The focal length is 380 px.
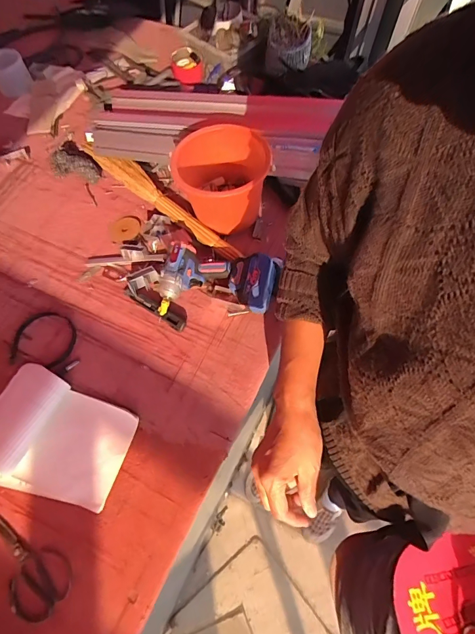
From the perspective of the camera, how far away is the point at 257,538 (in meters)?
1.256

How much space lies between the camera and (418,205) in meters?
0.230

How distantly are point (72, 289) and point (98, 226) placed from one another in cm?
18.5

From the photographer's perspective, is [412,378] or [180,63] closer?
[412,378]

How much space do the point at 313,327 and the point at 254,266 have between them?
0.362 m

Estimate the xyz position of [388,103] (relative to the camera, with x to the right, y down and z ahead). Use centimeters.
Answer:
(9.0, -12.7, 22.4)

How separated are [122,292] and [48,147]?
59.2 centimetres

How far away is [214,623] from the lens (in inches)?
45.52

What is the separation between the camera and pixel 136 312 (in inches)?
34.16

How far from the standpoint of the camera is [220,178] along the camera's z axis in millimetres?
1000

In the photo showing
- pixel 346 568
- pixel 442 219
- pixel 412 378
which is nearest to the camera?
pixel 442 219

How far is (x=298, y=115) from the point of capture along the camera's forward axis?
3.583 ft

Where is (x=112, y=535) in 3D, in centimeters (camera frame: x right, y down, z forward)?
(-22.6, 39.5, 67.8)

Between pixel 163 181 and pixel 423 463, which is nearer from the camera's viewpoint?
pixel 423 463

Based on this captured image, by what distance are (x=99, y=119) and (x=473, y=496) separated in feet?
3.804

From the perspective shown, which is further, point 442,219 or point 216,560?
point 216,560

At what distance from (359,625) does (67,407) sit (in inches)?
23.84

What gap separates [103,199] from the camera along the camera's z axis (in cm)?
103.2

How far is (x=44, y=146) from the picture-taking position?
1143 millimetres

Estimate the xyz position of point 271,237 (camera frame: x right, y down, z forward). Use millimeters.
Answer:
(87, -204, 963)

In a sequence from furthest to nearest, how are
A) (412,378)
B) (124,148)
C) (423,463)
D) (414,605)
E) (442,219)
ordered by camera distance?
(124,148) → (414,605) → (423,463) → (412,378) → (442,219)

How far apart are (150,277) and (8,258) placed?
0.388 m

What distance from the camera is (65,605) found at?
63.3cm
